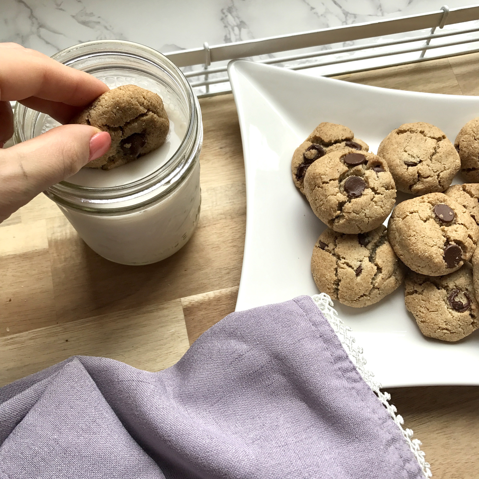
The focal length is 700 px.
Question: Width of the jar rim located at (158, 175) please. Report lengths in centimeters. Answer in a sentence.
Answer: In reality, the jar rim located at (158, 175) is 8.7 centimeters wide.

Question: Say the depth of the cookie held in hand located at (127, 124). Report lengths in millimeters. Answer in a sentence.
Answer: From where the picture was taken, the cookie held in hand located at (127, 124) is about 321 millimeters away.

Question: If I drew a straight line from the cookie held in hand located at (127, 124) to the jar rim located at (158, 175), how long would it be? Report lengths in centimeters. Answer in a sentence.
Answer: The vector from the cookie held in hand located at (127, 124) to the jar rim located at (158, 175) has a length of 2.8 centimeters.

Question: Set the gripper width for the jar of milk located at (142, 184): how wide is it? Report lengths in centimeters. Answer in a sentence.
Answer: The jar of milk located at (142, 184) is approximately 9.0 centimeters in width.

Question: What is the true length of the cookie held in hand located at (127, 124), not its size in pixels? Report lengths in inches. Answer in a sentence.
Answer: Measured along its longest side, the cookie held in hand located at (127, 124) is about 1.8 inches.

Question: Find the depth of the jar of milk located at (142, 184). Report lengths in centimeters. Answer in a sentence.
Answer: The distance from the camera to the jar of milk located at (142, 184) is 31.7 centimeters.

